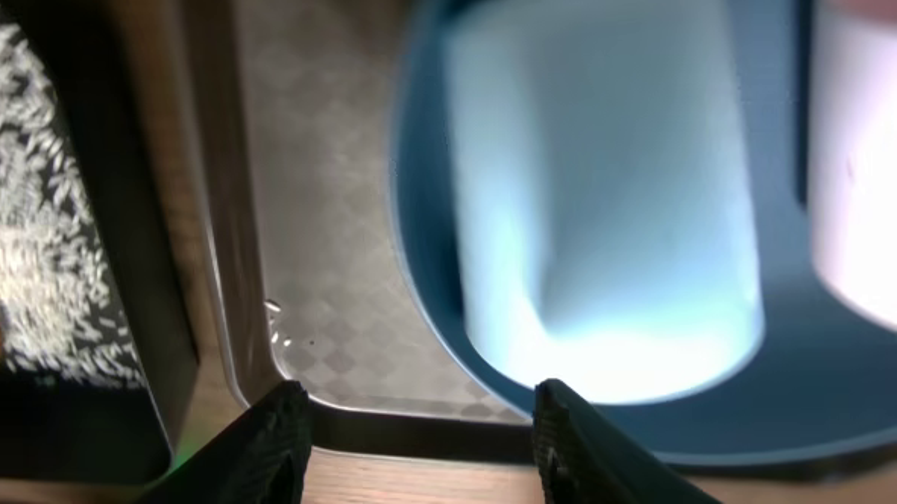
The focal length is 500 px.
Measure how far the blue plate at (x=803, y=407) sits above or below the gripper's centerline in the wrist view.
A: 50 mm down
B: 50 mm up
A
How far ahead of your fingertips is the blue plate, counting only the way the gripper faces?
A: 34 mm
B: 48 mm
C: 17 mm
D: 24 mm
B
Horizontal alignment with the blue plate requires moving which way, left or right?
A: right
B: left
A
